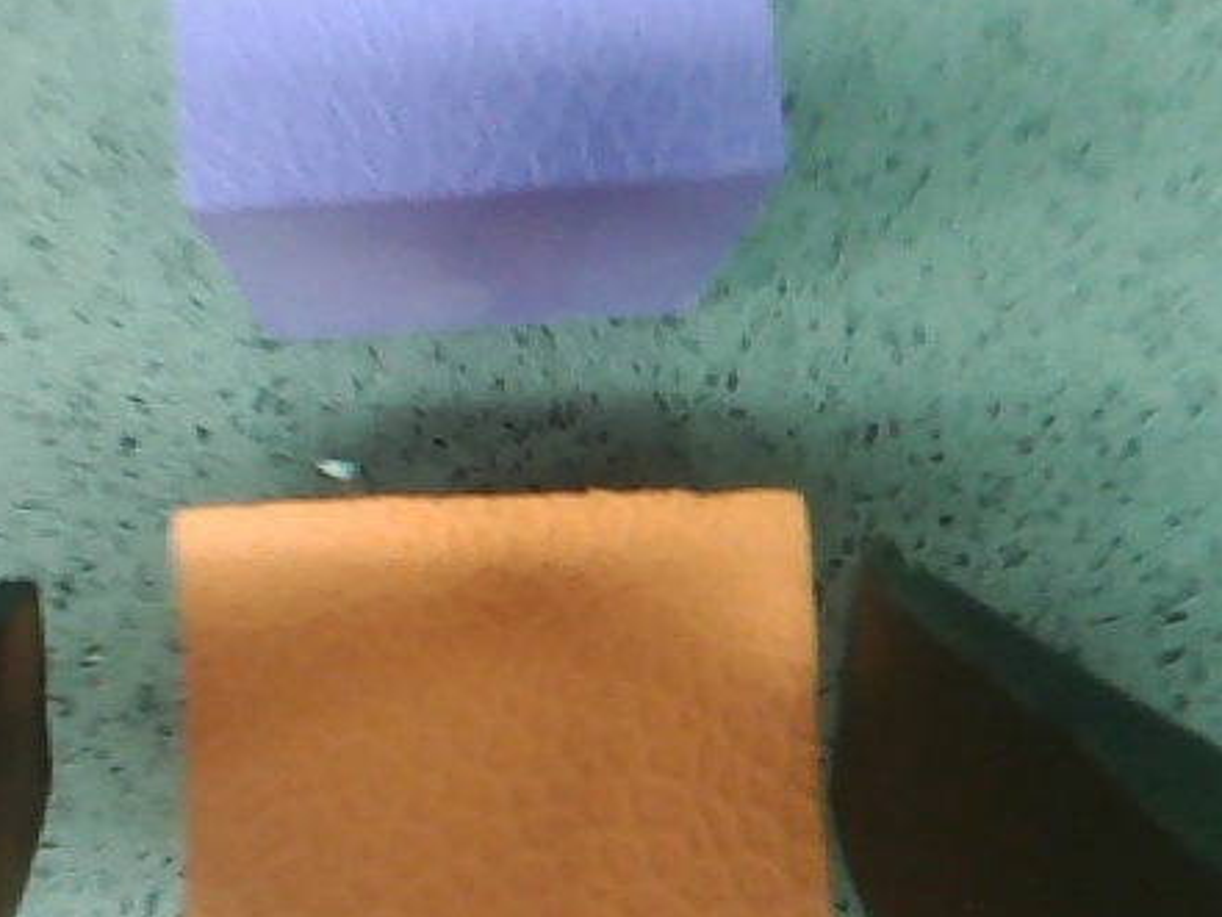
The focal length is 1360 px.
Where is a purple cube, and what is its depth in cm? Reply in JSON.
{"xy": [480, 67], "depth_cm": 13.7}
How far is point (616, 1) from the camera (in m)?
0.137
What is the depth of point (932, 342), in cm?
18.9
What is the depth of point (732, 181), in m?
0.137
